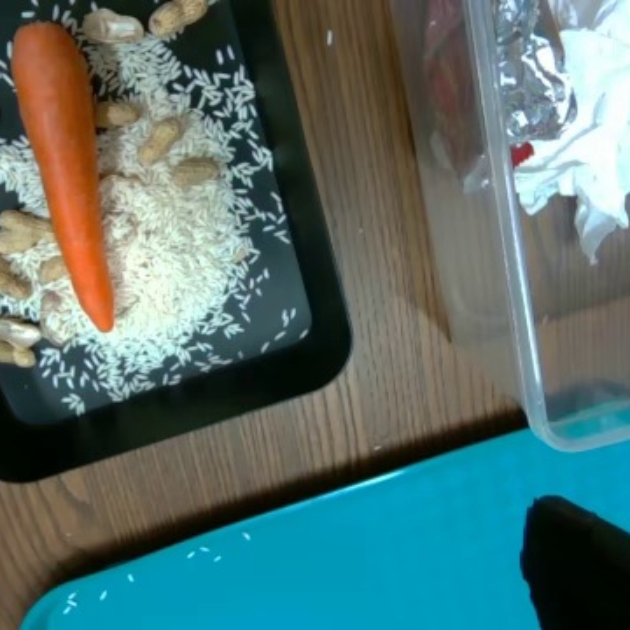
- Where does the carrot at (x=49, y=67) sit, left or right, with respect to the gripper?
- It's left for the carrot at (x=49, y=67).
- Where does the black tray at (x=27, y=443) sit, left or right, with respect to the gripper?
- It's left for the black tray at (x=27, y=443).
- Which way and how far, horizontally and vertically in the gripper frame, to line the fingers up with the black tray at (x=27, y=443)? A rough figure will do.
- Move the gripper 5 inches left and 4 inches down.
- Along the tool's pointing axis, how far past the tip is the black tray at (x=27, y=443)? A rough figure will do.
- Around 6 inches forward.
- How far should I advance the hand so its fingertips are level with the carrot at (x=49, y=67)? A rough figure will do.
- Estimated 7 inches.
